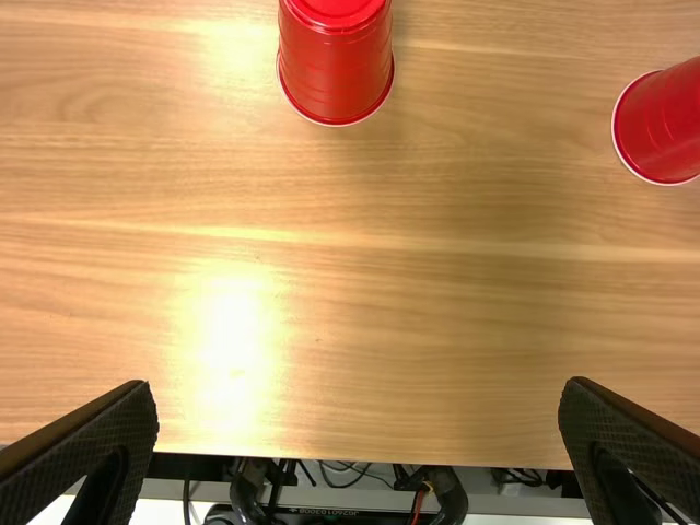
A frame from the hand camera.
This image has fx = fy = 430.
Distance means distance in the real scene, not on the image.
Give an estimate of the distance between pixel (502, 497) and pixel (418, 264). Answer in a sentence.
I get 0.216 meters.
Tell me the distance between the camera and pixel (224, 480). Answer in a sentence.
The depth is 0.358 meters.
Let me know the depth of pixel (54, 388). Answer in a sentence.
Pixel (54, 388) sits about 0.335 meters away.
Depth of pixel (668, 98) from the viewer? Tell me briefly.
0.307 meters or so.
i need the depth for pixel (418, 264)
Tell me briefly.
About 0.349 meters.
What's the camera depth reading for pixel (280, 150)? Tell me briefly.
About 0.344 meters.
What distance is pixel (502, 497) from the camera at? Tell me briefly.
Approximately 0.366 meters.
